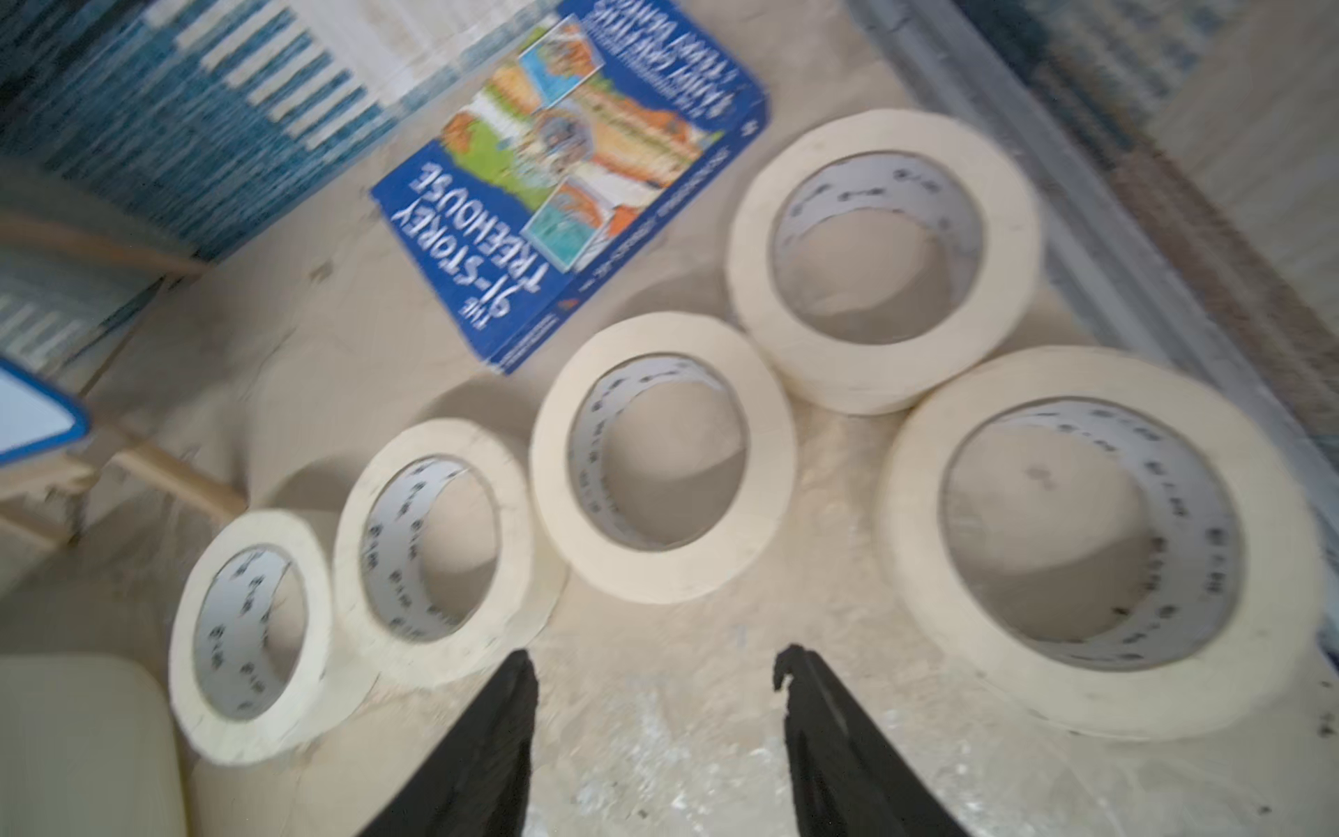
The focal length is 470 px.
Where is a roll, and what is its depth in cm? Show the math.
Pixel: (899, 161)
Edge pixels: (800, 137), (968, 368)
Span in pixels = √((968 - 800)² + (368 - 137)²) = 286 px
True span ≈ 11.7 cm
Depth = focal length × true span / span in pixels = 470 × 11.7 / 286 = 19.2 cm
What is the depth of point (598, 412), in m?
0.23
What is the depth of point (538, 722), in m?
0.23
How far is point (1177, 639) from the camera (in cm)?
14.6
